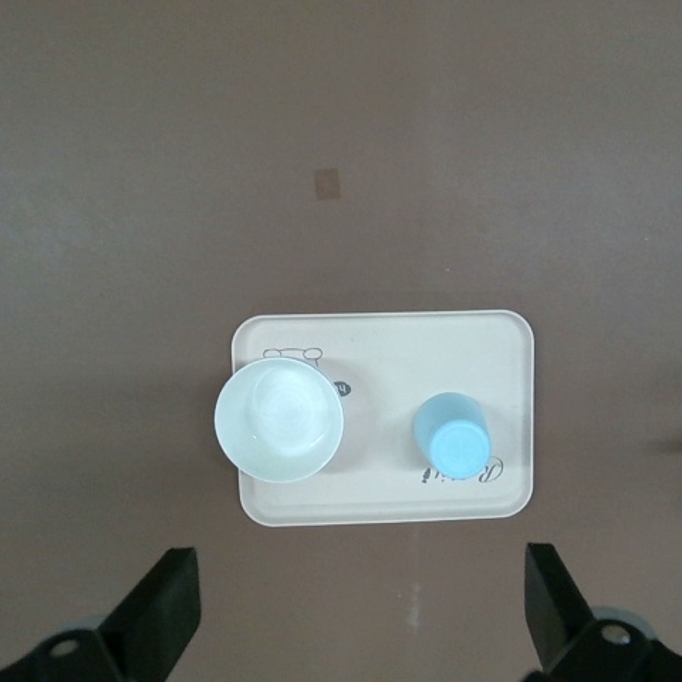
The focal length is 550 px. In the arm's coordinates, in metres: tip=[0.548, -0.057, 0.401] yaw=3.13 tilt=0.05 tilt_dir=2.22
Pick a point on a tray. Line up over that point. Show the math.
Tray: pixel (387, 361)
Spot straight below the gripper: (378, 359)
Offset right in the picture ≈ 0.009 m
Offset up in the picture ≈ -0.003 m
Picture right, in the arm's axes = (cos(yaw), sin(yaw)) = (cos(3.13), sin(3.13)) = (-1.000, 0.012)
Picture up, in the arm's axes = (-sin(yaw), cos(yaw)) = (-0.012, -1.000)
Move = offset right * picture right + offset up * picture up = 0.009 * (-1.000, 0.012) + (-0.003) * (-0.012, -1.000) = (-0.009, 0.003) m
New position = tip + move = (0.548, -0.057) + (-0.009, 0.003) = (0.539, -0.054) m
Distance to move = sqrt((-0.009)^2 + 0.003^2) = 0.009 m
Lined up before moving (within 0.02 m)? 0.009 < 0.02, so yes
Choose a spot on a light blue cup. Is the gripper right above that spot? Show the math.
Light blue cup: pixel (449, 425)
Spot straight below the gripper: (378, 359)
Offset right in the picture ≈ 0.063 m
Offset up in the picture ≈ -0.048 m
Picture right, in the arm's axes = (cos(yaw), sin(yaw)) = (cos(3.13), sin(3.13)) = (-1.000, 0.012)
Picture up, in the arm's axes = (-sin(yaw), cos(yaw)) = (-0.012, -1.000)
Move = offset right * picture right + offset up * picture up = 0.063 * (-1.000, 0.012) + (-0.048) * (-0.012, -1.000) = (-0.062, 0.049) m
New position = tip + move = (0.548, -0.057) + (-0.062, 0.049) = (0.486, -0.008) m
Distance to move = sqrt((-0.062)^2 + 0.049^2) = 0.079 m
Lined up (within 0.02 m)? 0.079 >= 0.02, so no
